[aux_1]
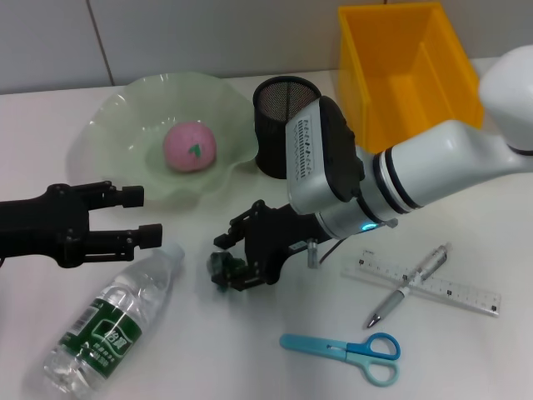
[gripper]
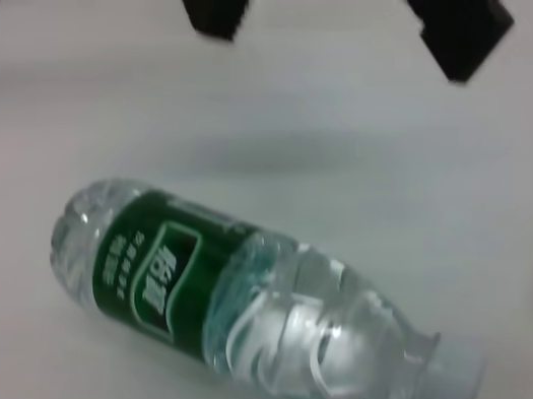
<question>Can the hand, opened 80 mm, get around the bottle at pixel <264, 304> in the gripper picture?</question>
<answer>yes</answer>
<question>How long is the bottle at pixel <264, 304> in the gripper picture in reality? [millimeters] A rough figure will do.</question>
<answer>180</answer>
